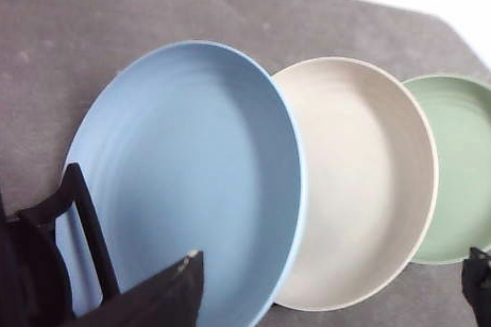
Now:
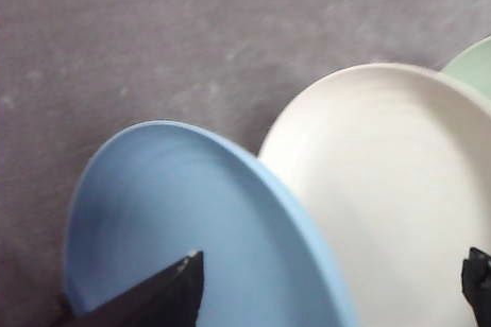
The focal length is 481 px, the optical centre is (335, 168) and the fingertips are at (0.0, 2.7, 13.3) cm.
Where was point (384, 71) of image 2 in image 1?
[339, 66]
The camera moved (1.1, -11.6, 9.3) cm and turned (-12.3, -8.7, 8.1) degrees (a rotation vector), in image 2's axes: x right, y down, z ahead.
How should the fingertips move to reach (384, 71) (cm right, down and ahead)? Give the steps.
Match in image 1: (339, 66)
Lens distortion: small
Corrected for the turn = (339, 66) rotated by (12.3, 8.7, -8.1) degrees = (392, -55)
Parallax in y = -55 - 71 = -126 px
Pixels from centre = -55 - 168 = -223 px
Depth = (focal length * move down - pixels from centre * move ahead) / parallax = (481 * (-11.6) - (-223) * 9.3) / (-126) = (-5579.6 - (-2073.9)) / (-126) = -3505.7 / (-126) = 27.8 cm
Right of the camera = (x - centre x) * depth / focal length = (384 - 335) * 27.8 / 481 = 2.8 cm
Down from the camera = (y - centre y) * depth / focal length = (71 - 168) * 27.8 / 481 = -5.6 cm
Offset = (right, down, depth) - fingertips = (2.8, -5.6, 27.8) - (0.0, 2.7, 13.3) = (2.8, -8.3, 14.5) cm
Would the fingertips close on that exact spot? no
